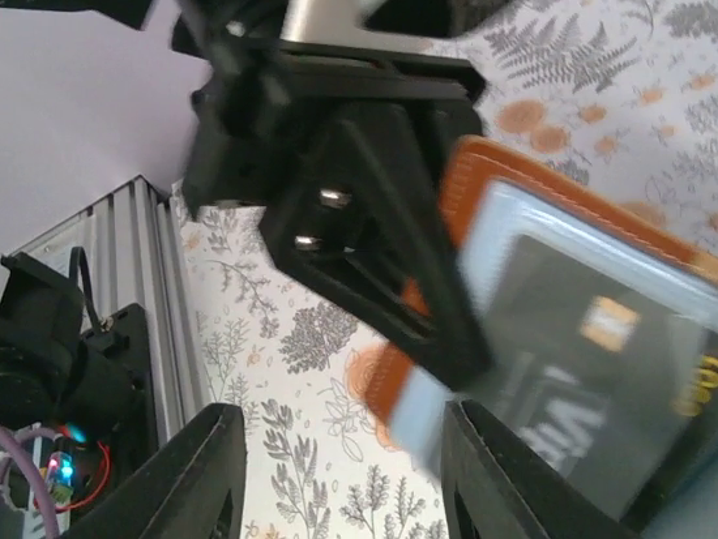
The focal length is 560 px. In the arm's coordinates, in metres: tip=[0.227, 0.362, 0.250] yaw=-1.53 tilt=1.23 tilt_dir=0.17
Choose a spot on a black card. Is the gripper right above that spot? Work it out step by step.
Black card: pixel (708, 400)
Spot straight below the gripper: below the picture
Gap right in the picture: about 0.063 m
Gap up in the picture: about 0.012 m
Picture right, in the arm's axes = (cos(yaw), sin(yaw)) = (cos(-1.53), sin(-1.53)) = (0.041, -0.999)
Picture up, in the arm's axes = (-sin(yaw), cos(yaw)) = (0.999, 0.041)
Move = gap right * picture right + gap up * picture up = 0.063 * (0.041, -0.999) + 0.012 * (0.999, 0.041) = (0.015, -0.062) m
Target = tip + move = (0.227, 0.362) + (0.015, -0.062) = (0.242, 0.300) m
Length of the move = sqrt(0.015^2 + (-0.062)^2) = 0.064 m
Lined up (within 0.02 m)? 0.064 >= 0.02, so no
